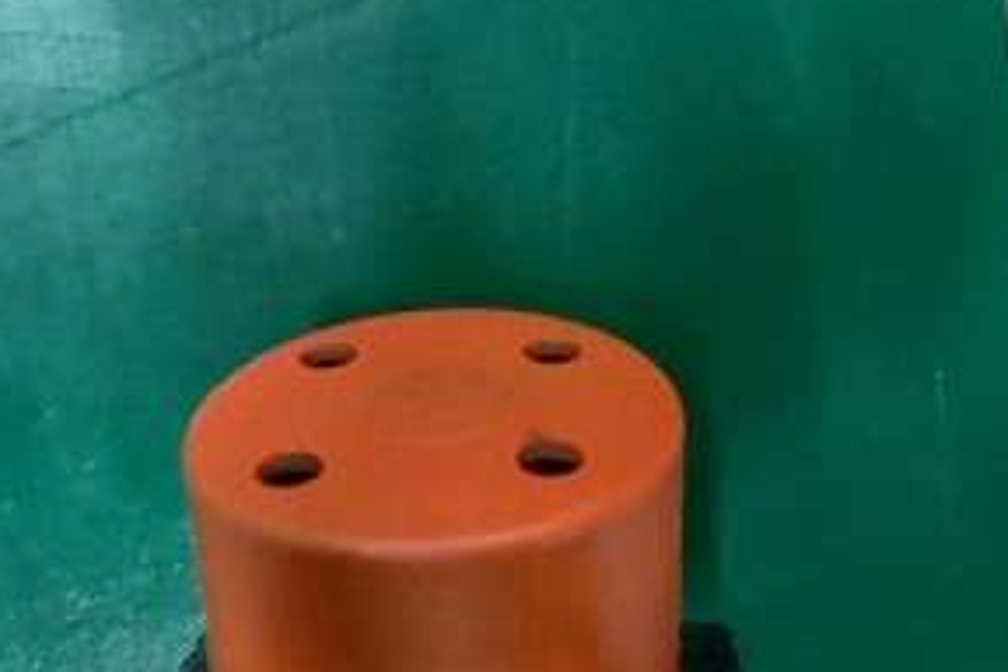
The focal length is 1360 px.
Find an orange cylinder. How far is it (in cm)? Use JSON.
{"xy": [442, 645], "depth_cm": 11.1}
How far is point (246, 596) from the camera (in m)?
0.115
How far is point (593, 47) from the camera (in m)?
0.154
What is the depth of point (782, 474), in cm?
16.7
